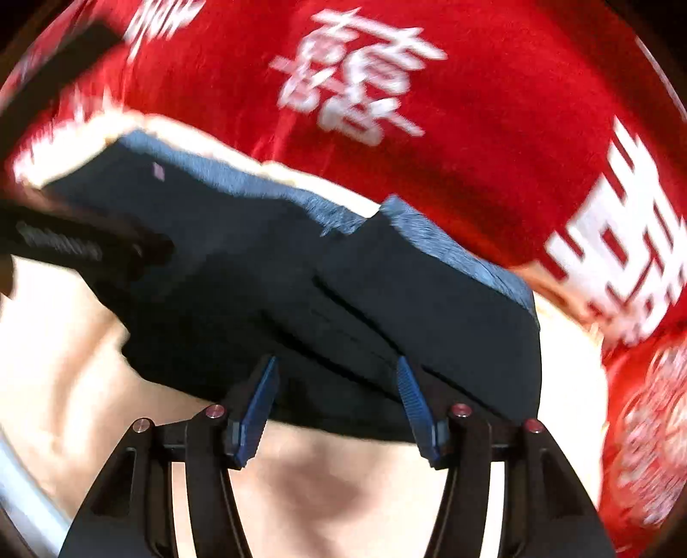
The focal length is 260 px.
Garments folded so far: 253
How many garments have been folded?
253 garments have been folded so far.
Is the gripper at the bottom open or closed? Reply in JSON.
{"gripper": "open"}
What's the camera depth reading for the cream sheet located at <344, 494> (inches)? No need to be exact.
6
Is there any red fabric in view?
Yes, there is red fabric in view.
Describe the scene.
A dark, folded piece of clothing or cloth with a blue-grey edge lies on a cream surface. Behind it is red fabric with white character-like designs. Black gripper fingers with blue pads reach in from the bottom, and another dark mechanical part is at the left.
